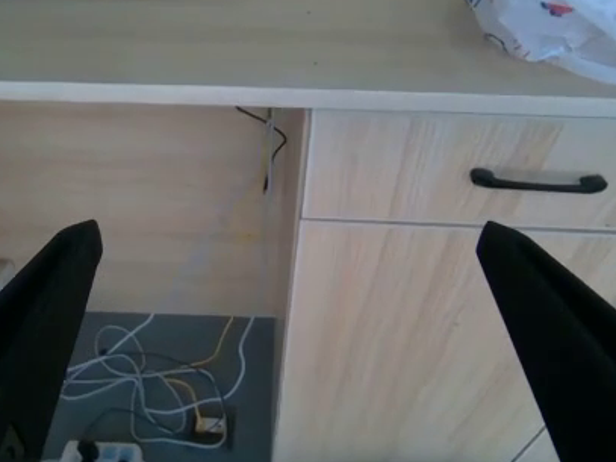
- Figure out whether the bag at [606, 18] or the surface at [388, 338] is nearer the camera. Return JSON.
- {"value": "bag at [606, 18]"}
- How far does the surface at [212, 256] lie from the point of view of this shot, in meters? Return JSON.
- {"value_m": 1.192}
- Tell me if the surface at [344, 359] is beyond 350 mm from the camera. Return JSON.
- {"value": true}
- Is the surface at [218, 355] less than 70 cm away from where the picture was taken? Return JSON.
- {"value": false}
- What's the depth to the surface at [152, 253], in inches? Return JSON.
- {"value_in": 46.3}
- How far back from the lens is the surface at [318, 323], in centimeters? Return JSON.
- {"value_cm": 64.4}
